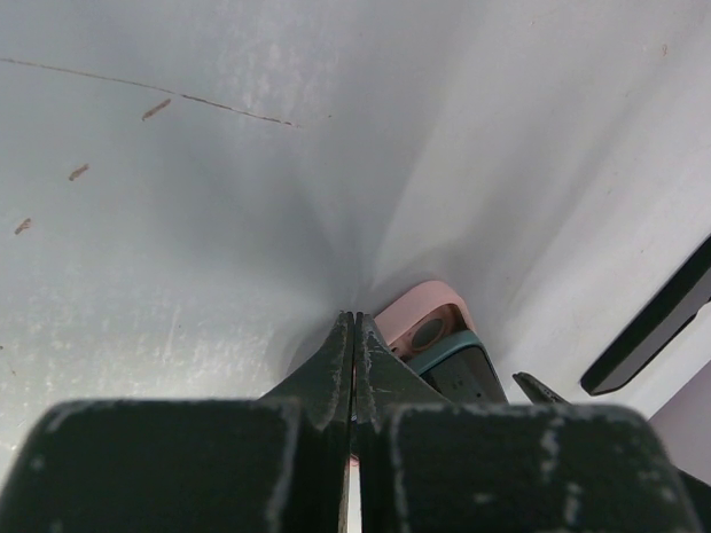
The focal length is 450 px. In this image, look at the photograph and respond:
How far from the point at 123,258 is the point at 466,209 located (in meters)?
0.104

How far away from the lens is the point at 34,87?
76 mm

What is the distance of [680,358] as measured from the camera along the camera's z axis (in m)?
0.487

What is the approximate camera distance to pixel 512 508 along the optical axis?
0.097 ft

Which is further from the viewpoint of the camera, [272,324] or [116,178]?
[272,324]

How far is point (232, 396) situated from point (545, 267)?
0.145 metres

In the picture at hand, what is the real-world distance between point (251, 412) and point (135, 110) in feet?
0.241

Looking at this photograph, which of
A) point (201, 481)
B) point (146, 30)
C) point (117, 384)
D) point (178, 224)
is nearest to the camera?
point (201, 481)

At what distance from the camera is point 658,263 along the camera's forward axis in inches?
10.78

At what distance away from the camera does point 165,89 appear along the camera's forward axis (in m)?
0.085

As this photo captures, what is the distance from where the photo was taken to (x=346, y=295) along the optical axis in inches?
5.82

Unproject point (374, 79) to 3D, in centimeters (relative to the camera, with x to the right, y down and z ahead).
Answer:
(0.4, -4.4, 10.5)

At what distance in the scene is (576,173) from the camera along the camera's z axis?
0.556 feet

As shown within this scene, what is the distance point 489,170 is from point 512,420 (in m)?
0.123

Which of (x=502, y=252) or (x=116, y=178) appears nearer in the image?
(x=116, y=178)

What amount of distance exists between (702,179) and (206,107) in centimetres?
25.2

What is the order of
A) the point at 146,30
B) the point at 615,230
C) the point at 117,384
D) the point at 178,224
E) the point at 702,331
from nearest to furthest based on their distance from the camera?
1. the point at 146,30
2. the point at 178,224
3. the point at 117,384
4. the point at 615,230
5. the point at 702,331

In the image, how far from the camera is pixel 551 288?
220mm

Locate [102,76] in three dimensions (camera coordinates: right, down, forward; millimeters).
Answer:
(-45, -34, 79)

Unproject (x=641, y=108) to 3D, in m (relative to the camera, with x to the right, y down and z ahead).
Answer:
(0.106, -0.059, 0.164)

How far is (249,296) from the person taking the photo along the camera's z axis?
0.419 ft

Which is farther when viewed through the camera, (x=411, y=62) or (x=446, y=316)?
(x=446, y=316)

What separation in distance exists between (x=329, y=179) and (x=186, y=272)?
4.3 centimetres
